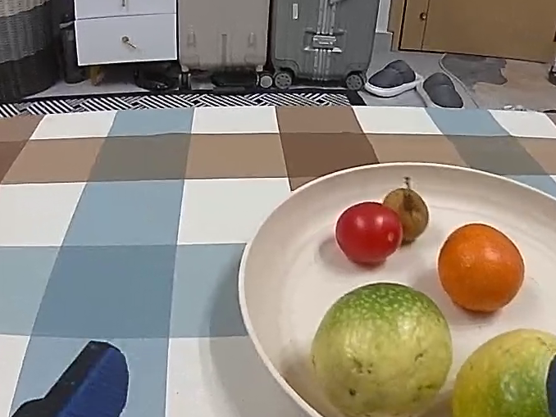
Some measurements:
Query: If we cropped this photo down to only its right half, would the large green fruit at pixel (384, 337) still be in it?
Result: Yes.
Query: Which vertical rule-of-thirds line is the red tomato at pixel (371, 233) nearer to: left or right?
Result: Right.
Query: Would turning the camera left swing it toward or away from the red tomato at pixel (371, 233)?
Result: Away from.
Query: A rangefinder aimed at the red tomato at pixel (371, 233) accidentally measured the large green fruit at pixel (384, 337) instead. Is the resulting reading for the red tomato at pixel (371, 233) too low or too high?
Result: Too low.
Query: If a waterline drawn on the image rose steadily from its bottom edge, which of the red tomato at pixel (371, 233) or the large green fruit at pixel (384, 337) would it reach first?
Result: The large green fruit.
